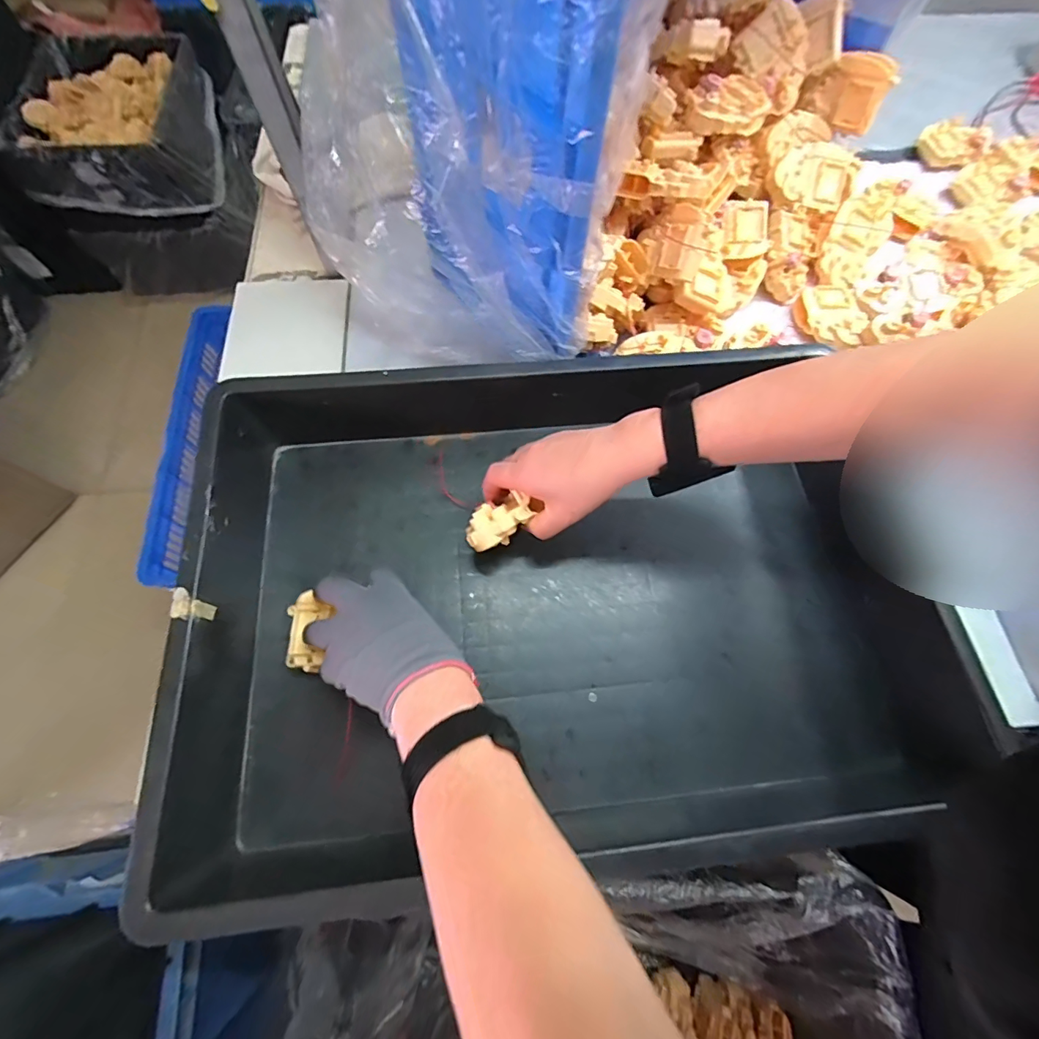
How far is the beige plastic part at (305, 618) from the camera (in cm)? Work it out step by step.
Edge pixels: (313, 590), (295, 669)
Real size ≈ 7.1 cm
Size in the image = √((313 − 295)² + (669 − 590)²) = 81 px
Focal length ≈ 460 px
Depth = focal length × real size / size in the image = 460 × 7.1 / 81 = 40.3 cm
